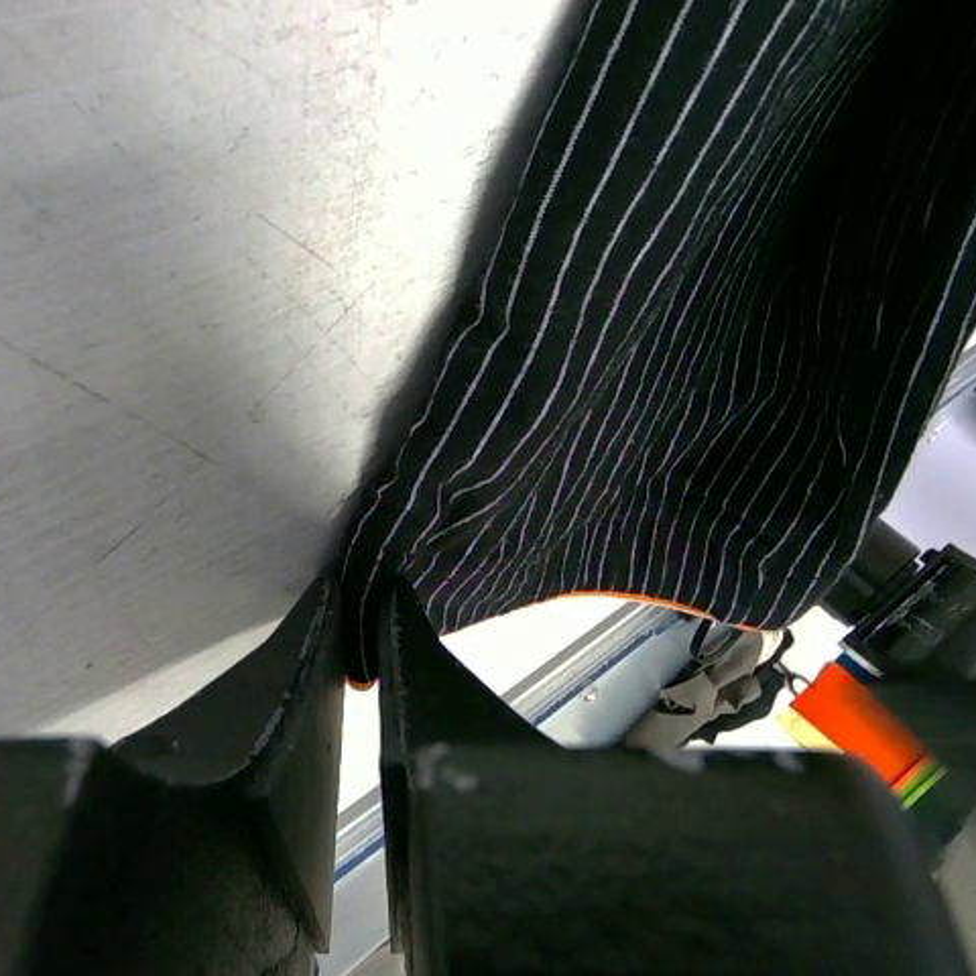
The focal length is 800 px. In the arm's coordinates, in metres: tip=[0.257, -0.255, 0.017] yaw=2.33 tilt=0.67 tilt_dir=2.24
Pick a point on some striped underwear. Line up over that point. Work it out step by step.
Striped underwear: at (704, 367)
Where the gripper would land: (351, 569)
Error right in the picture ≈ 0.077 m
Error up in the picture ≈ 0.018 m
Picture right, in the arm's axes = (cos(yaw), sin(yaw)) = (cos(2.33), sin(2.33)) = (-0.688, 0.725)
Picture up, in the arm's axes = (-sin(yaw), cos(yaw)) = (-0.725, -0.688)
Move = error right × picture right + error up × picture up = 0.077 × (-0.688, 0.725) + 0.018 × (-0.725, -0.688) = (-0.066, 0.043) m
Target = tip + move = (0.257, -0.255) + (-0.066, 0.043) = (0.191, -0.212) m
Distance to move = √((-0.066)² + 0.043²) = 0.079 m
Lined up already (within 0.02 m)? 0.079 ≥ 0.02, so no
